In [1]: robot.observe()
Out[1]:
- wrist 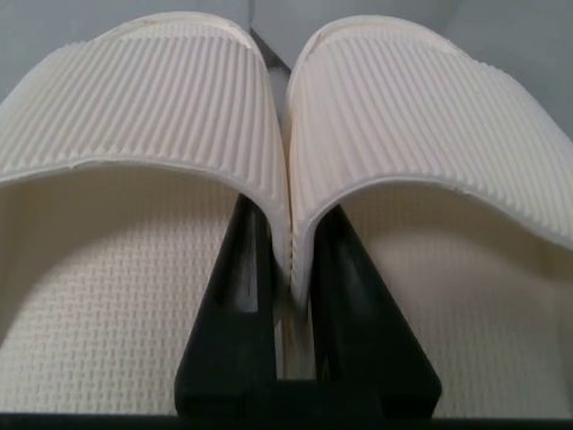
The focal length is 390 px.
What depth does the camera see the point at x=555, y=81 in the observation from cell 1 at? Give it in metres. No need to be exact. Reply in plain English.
0.34 m from the camera.
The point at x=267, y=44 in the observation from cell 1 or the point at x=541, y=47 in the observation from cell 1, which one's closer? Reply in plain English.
The point at x=541, y=47 in the observation from cell 1 is in front.
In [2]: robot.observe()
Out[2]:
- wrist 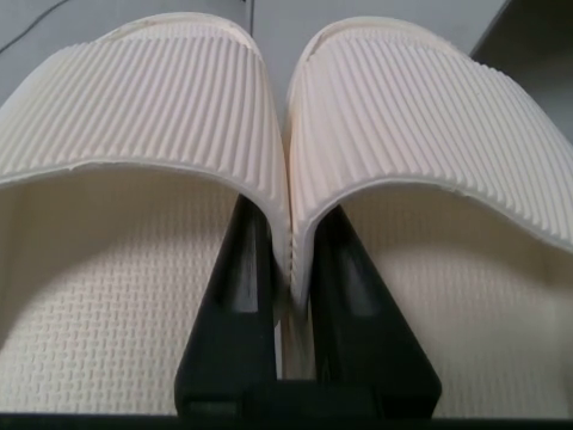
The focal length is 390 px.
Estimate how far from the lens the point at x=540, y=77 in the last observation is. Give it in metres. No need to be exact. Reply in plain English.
That's 0.43 m.
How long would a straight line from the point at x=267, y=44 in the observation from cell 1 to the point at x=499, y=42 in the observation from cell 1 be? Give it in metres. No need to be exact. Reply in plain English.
They're about 0.26 m apart.
